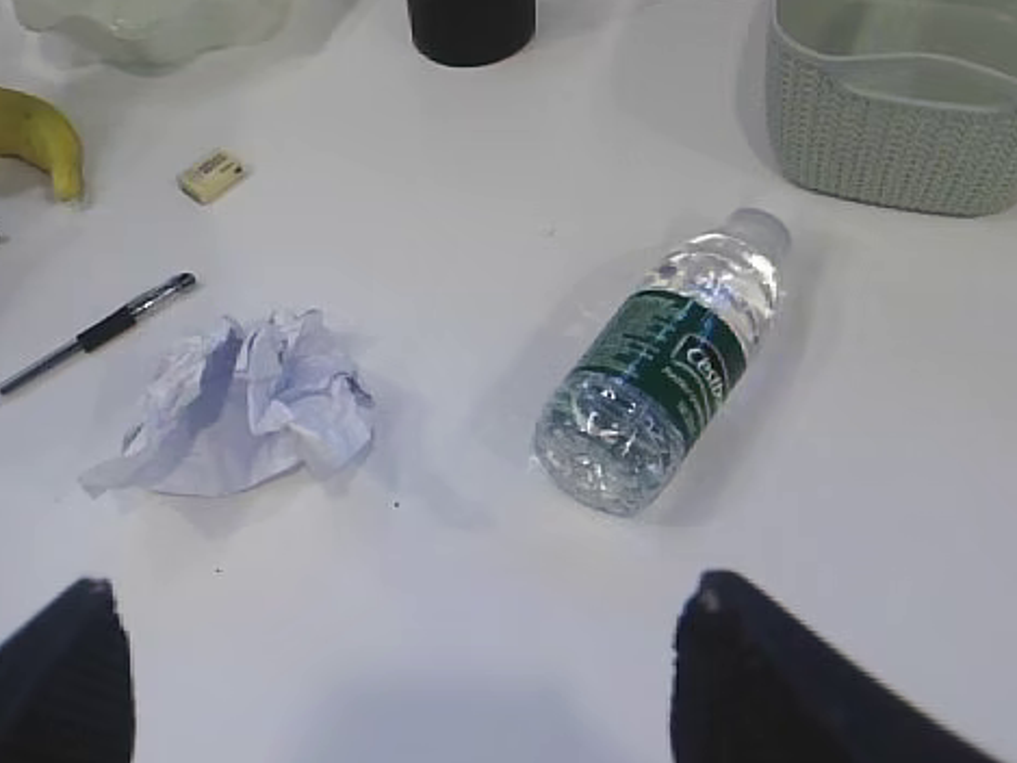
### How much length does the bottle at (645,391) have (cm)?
~16.1 cm

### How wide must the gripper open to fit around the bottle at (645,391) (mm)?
~57 mm

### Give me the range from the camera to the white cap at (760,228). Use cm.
~48.6 cm

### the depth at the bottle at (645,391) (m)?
~0.425 m

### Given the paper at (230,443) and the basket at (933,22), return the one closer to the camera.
the paper

